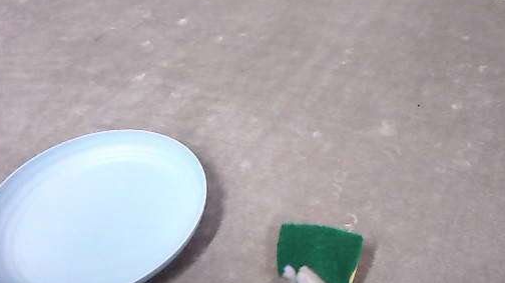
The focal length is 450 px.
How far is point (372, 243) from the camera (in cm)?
38.7
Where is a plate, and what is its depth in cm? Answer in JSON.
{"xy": [92, 213], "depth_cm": 41.9}
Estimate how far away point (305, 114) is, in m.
0.506
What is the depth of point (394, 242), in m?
0.387
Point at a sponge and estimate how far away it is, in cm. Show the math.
Position in the image: (319, 249)
Edges: (277, 246), (357, 268)
Size in pixels = sqrt((357 - 277)^2 + (268 - 246)^2) = 83 px
Physical size ≈ 6.4 cm
Depth = focal length * physical size / size in pixels = 450 * 6.4 / 83 = 34.7 cm
